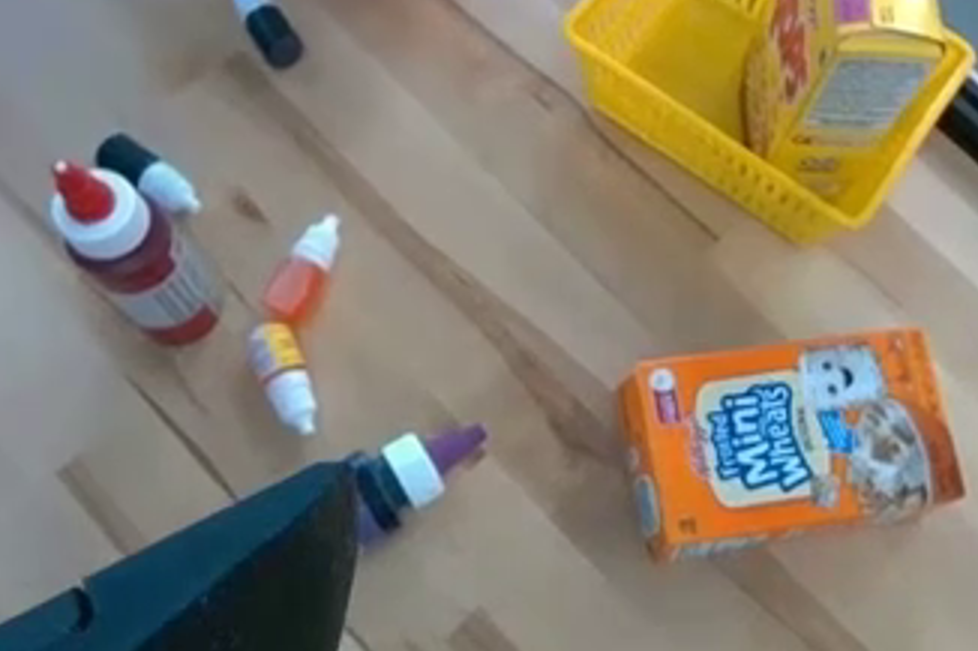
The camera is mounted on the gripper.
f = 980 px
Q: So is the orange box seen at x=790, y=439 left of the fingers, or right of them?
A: right
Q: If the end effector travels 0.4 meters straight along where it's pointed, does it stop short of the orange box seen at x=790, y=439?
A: no
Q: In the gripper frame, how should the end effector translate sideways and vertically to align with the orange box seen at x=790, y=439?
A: 0.057 meters right, 0.112 meters down
